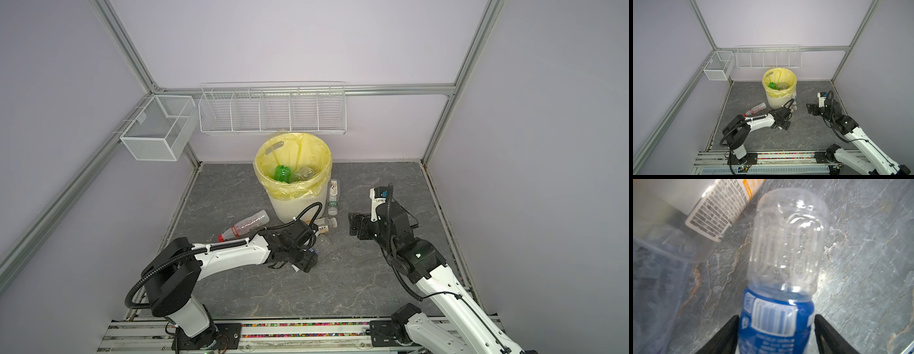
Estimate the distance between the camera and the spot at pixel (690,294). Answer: approximately 11.5 centimetres
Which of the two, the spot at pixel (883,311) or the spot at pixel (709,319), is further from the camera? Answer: the spot at pixel (883,311)
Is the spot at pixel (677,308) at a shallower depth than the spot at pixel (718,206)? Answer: no
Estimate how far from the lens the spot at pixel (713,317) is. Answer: approximately 11.9 centimetres
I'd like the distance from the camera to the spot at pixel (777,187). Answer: approximately 12.0 centimetres
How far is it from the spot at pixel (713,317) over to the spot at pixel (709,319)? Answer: approximately 0.5 centimetres
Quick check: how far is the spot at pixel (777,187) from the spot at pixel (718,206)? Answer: approximately 8.1 centimetres
